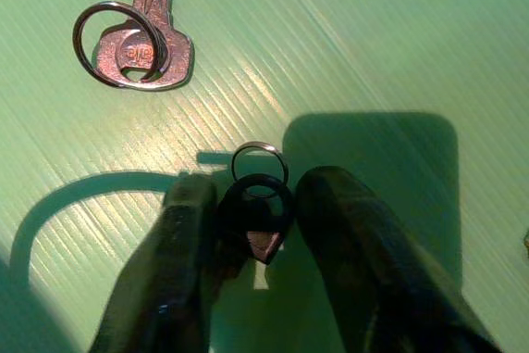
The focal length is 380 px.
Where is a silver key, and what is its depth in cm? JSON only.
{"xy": [145, 44], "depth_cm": 10.9}
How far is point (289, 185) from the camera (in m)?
0.111
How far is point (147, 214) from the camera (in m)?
0.113
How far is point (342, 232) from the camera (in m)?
0.074
